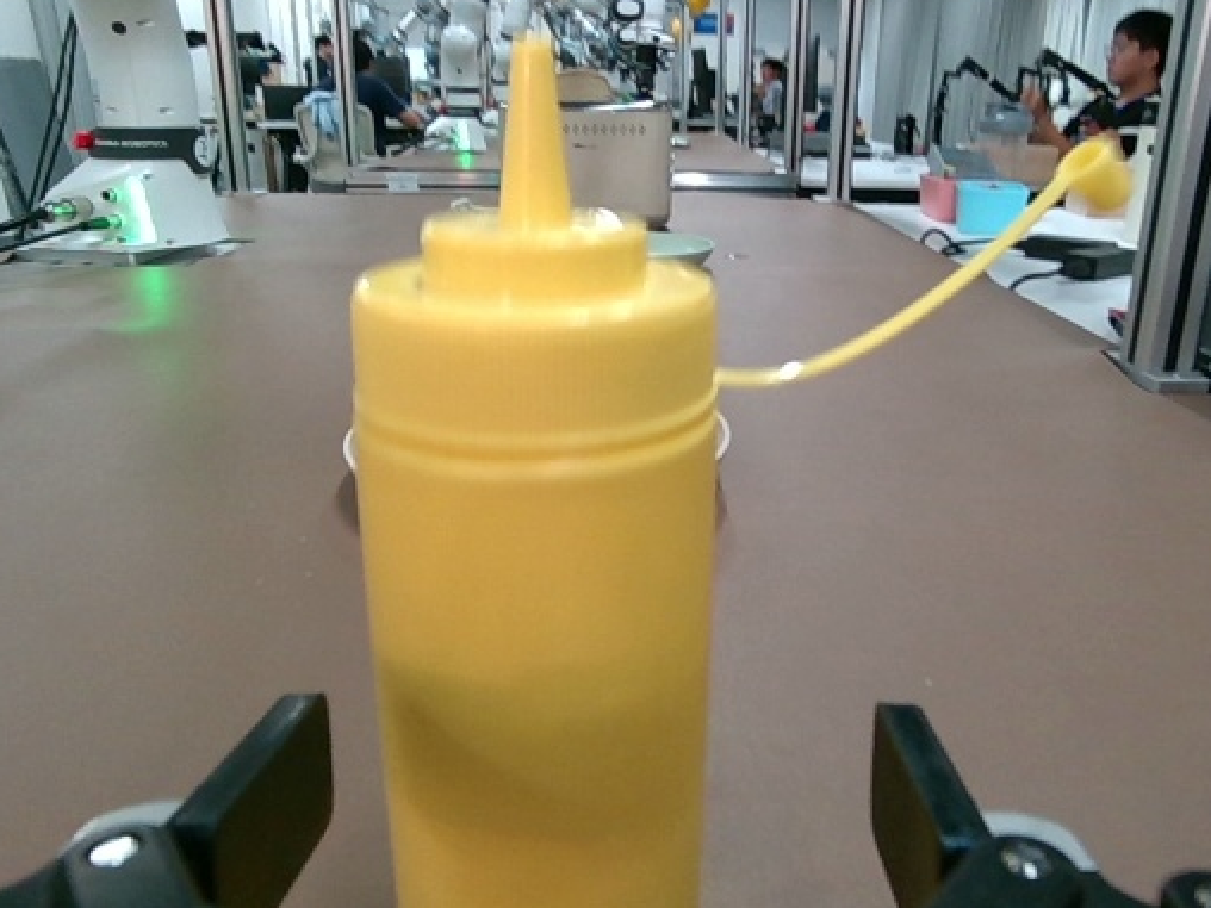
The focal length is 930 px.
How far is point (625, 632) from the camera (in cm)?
13.1
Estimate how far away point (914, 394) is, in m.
0.63
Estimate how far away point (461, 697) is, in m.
0.13
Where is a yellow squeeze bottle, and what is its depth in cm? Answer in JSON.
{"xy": [535, 358], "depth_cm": 11.5}
